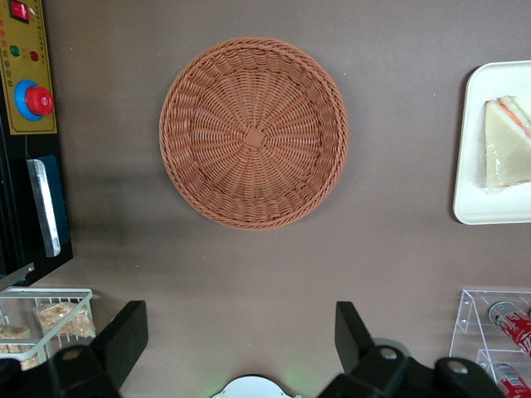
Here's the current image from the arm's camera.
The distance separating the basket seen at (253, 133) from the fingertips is 16 inches.
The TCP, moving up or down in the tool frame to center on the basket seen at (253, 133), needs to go 4 inches up.
